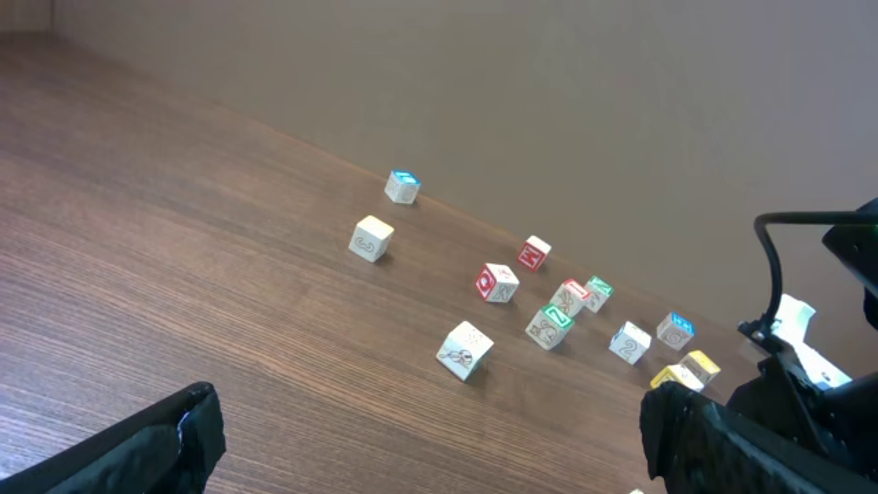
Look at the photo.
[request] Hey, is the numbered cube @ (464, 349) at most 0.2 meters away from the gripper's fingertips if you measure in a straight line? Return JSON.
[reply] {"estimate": false}
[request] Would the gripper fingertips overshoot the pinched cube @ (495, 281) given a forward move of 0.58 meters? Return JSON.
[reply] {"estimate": true}
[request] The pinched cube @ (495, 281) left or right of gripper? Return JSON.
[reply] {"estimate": "right"}
